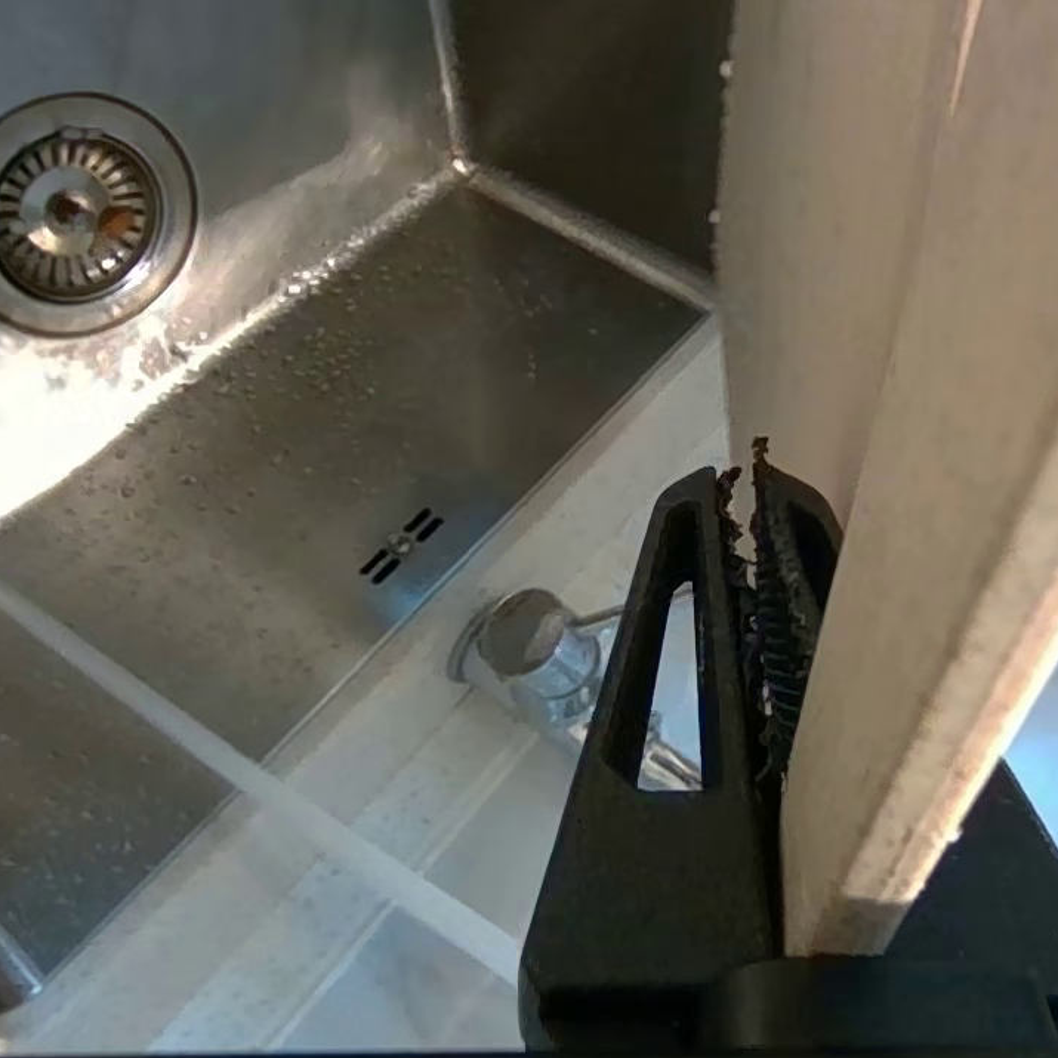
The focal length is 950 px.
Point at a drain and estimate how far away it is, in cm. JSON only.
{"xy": [70, 216], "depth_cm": 43.3}
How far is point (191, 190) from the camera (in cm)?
48.0
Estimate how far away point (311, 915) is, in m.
0.492
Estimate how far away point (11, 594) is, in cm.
46.3
